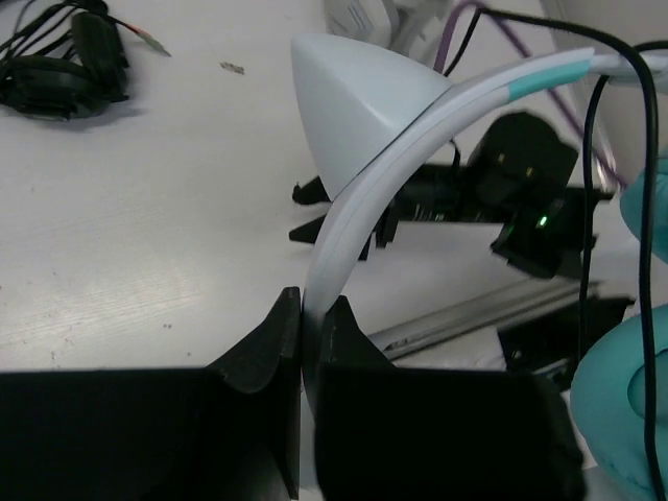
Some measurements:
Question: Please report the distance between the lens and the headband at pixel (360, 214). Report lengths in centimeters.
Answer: ~11.3 centimeters

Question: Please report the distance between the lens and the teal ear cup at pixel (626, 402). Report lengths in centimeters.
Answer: ~14.2 centimeters

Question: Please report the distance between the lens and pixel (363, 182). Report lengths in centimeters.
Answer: ~11.2 centimeters

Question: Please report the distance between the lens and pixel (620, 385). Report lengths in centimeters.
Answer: ~14.5 centimeters

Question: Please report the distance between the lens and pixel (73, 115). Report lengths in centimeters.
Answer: ~44.8 centimeters

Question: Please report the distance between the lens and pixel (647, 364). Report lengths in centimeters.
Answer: ~14.3 centimeters

